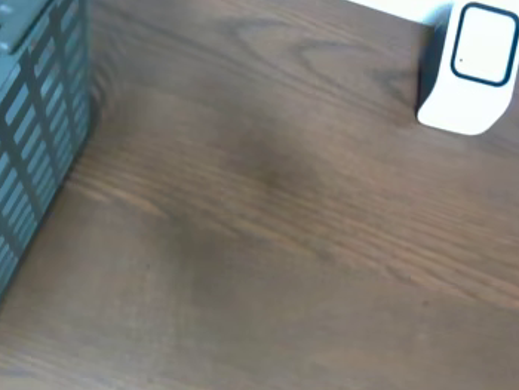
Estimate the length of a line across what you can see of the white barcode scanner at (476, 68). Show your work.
True size ≈ 10.4 cm
Opposite edges: (423, 57), (514, 77)
Size in pixels = √((514 − 423)² + (77 − 57)²) = 93 px
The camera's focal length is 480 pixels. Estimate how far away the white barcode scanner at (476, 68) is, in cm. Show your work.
Depth = focal length × true size ÷ size in pixels = 480 × 10.4 ÷ 93 = 53.7 cm
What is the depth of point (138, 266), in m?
0.492
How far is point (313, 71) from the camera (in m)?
0.582
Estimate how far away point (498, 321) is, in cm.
53.0
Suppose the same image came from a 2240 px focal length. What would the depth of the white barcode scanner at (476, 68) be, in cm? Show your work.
Depth = focal length × true size ÷ size in pixels = 2240 × 10.4 ÷ 93 = 250.5 cm
